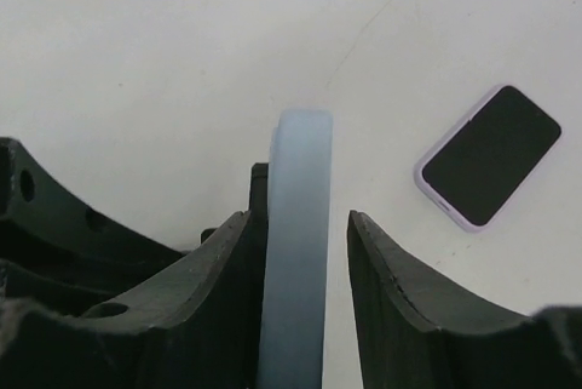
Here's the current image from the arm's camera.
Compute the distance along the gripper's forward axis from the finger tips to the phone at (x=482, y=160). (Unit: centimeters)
18.6 centimeters.
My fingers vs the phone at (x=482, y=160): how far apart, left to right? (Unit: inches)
6.2 inches to the right.
